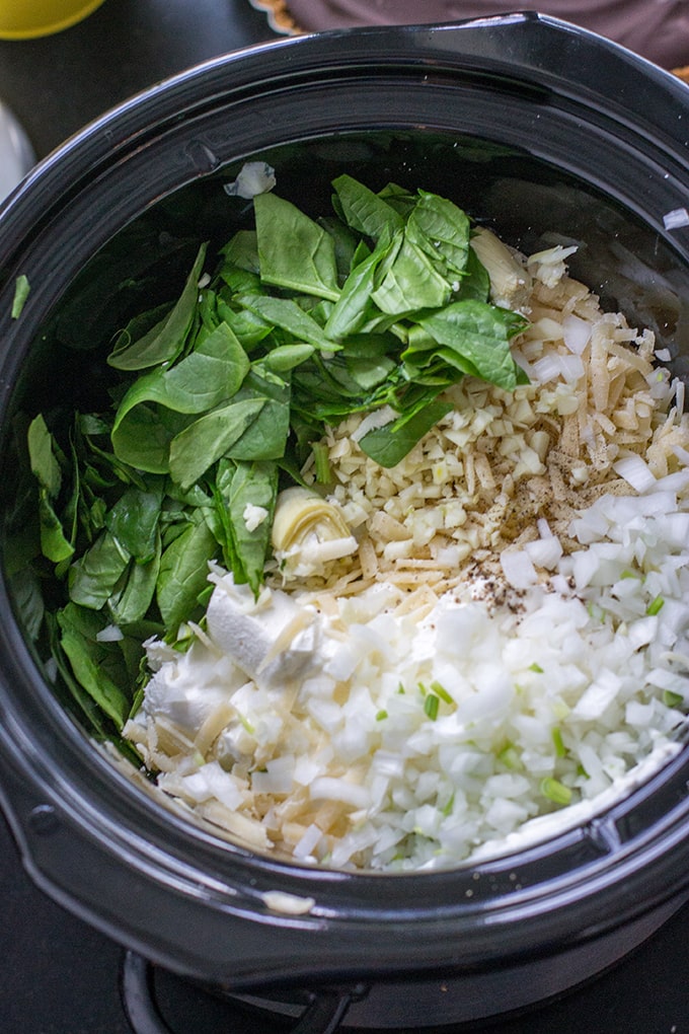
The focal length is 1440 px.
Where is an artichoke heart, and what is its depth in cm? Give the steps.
Location: (308, 533)
Endpoints: (296, 486), (320, 574)
Span in pixels = sqrt((320 - 296)**2 + (574 - 486)**2) = 91 px
Physical span ~ 3.0 cm
Depth = focal length * physical span / span in pixels = 1440 * 3.0 / 91 = 47.5 cm
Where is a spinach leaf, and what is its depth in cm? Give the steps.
Location: (237, 516)
Endpoints: (246, 462), (255, 592)
Span in pixels = sqrt((255 - 246)**2 + (592 - 462)**2) = 130 px
Physical span ~ 4.3 cm
Depth = focal length * physical span / span in pixels = 1440 * 4.3 / 130 = 47.6 cm
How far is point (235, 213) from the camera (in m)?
0.481
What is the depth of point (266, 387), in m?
0.476
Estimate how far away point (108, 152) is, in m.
0.454
